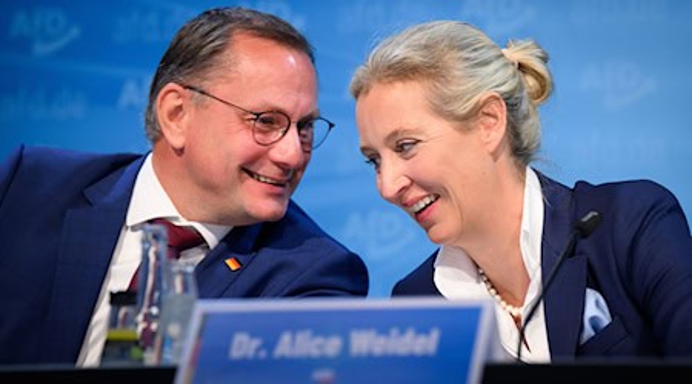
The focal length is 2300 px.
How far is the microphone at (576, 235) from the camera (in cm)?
419.9
